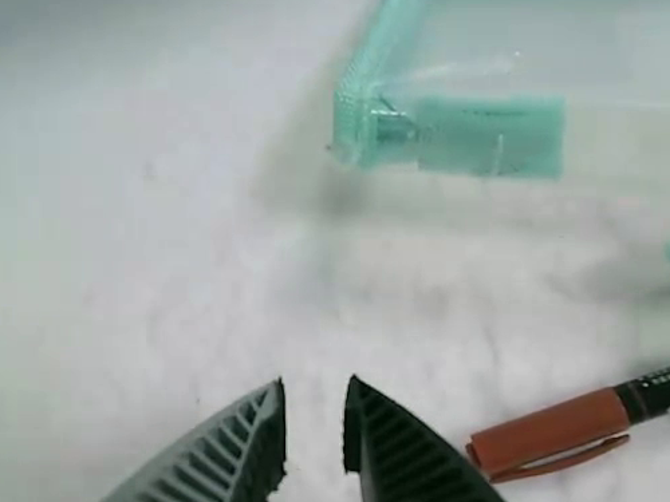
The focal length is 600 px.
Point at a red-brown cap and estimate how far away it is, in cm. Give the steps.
Position in the image: (551, 439)
Edge pixels: (539, 411), (560, 468)
Apparent size = sqrt((560 - 539)**2 + (468 - 411)**2) = 61 px
True size ~ 1.6 cm
Distance = focal length * true size / apparent size = 600 * 1.6 / 61 = 15.7 cm
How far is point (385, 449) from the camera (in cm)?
10.7
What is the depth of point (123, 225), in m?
0.228
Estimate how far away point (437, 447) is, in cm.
10.6
